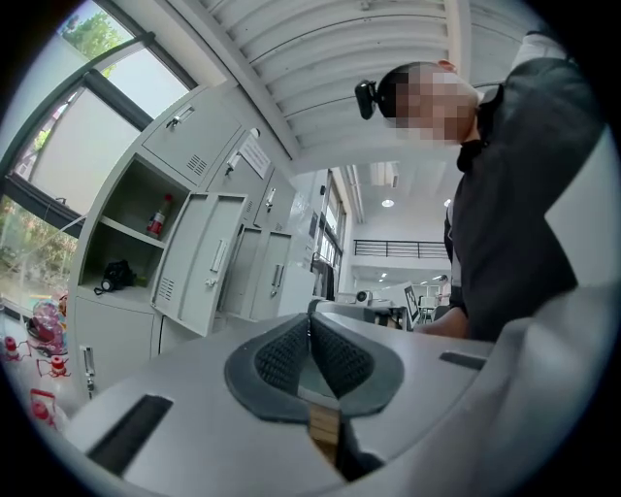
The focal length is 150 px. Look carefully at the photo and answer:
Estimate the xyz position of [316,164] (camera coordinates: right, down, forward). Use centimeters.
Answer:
(9.4, -111.8, 184.6)

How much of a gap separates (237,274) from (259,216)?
0.33 m

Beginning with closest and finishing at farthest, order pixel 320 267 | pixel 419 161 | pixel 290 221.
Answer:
pixel 290 221
pixel 419 161
pixel 320 267

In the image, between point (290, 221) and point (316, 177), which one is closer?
point (290, 221)

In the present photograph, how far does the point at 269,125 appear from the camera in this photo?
4.595ft

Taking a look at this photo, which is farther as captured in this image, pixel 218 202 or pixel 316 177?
pixel 316 177

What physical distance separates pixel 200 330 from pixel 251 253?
396 millimetres

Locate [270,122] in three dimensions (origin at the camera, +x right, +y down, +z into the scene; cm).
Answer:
(-45.3, -141.1, 134.8)

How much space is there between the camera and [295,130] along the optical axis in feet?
5.26

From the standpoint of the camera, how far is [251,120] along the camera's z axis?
117.7 centimetres

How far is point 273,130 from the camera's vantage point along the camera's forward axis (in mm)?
1475

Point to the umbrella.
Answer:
(116,274)

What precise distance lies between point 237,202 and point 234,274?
1.162ft

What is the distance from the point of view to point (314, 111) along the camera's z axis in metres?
1.31

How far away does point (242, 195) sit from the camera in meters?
0.41

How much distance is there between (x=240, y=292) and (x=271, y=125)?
5.878ft

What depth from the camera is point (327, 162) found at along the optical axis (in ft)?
5.86

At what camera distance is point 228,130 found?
0.53m

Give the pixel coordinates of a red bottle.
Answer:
[158,215]
